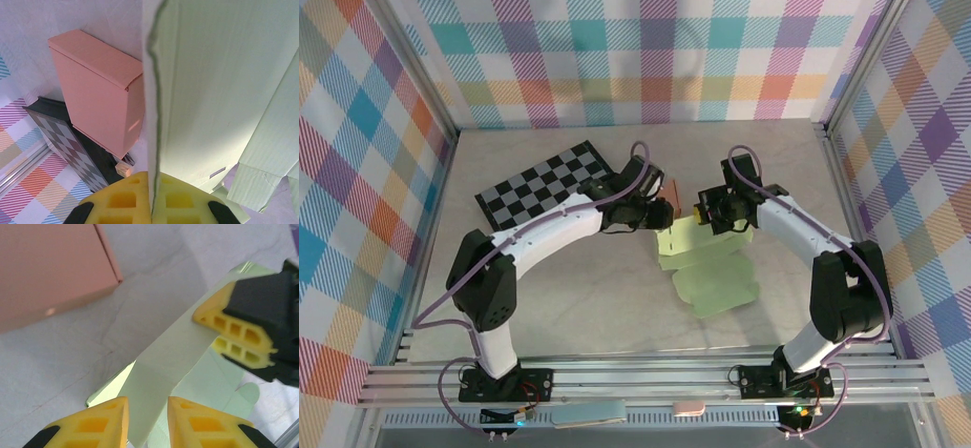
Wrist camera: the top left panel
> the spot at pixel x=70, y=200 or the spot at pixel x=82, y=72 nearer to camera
spot at pixel x=82, y=72
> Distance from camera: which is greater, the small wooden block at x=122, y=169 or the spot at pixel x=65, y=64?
small wooden block at x=122, y=169
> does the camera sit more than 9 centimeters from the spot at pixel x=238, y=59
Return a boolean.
True
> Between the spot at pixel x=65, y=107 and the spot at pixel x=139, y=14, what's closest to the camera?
spot at pixel x=139, y=14
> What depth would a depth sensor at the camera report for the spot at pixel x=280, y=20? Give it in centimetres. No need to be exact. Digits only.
11
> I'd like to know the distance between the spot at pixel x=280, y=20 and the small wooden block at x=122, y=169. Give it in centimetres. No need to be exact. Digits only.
36
